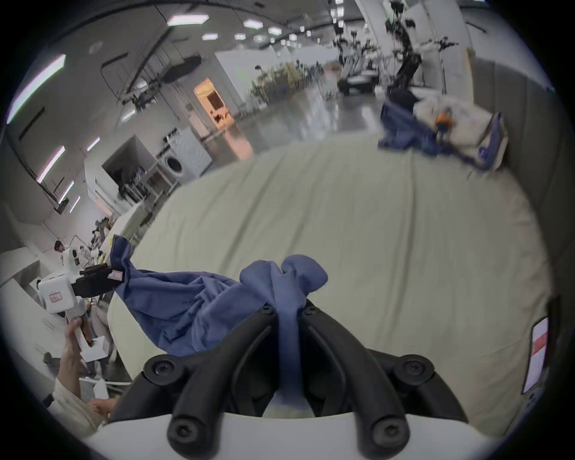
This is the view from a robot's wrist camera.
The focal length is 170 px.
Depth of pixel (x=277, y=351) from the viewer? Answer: 8.2 centimetres
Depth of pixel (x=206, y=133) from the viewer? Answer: 610.0 centimetres
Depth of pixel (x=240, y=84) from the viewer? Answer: 468.4 centimetres
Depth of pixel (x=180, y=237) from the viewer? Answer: 64.4 centimetres
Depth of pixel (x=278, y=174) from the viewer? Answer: 60.7 centimetres
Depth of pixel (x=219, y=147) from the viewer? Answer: 364.1 centimetres
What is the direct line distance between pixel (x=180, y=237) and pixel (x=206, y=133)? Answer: 755.6 centimetres
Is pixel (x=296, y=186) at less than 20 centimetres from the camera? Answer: no
